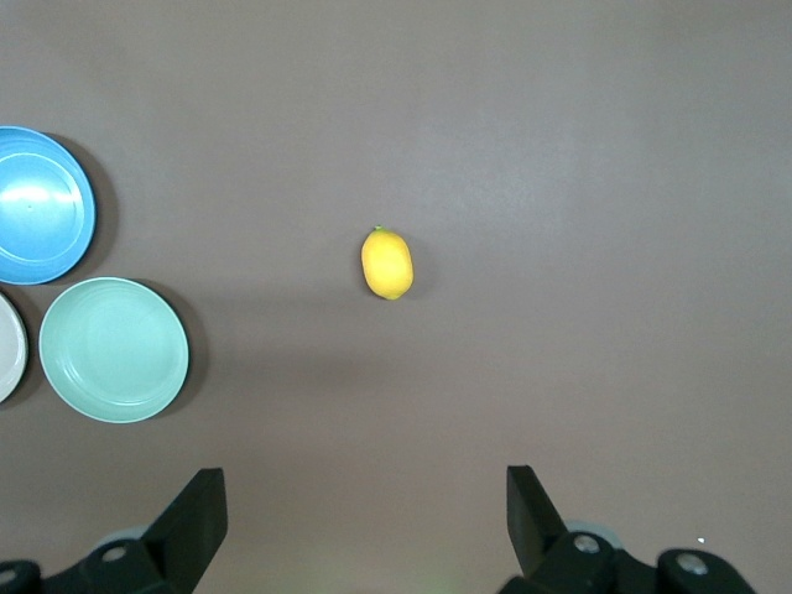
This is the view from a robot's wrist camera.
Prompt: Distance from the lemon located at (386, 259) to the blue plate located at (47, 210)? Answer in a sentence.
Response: The segment joining the blue plate located at (47, 210) and the lemon located at (386, 259) has a length of 45.3 cm.

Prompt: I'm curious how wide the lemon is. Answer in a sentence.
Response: The span of the lemon from edge to edge is 5.9 cm.

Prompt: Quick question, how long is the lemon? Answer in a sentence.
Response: The longest side of the lemon is approximately 8.9 cm.

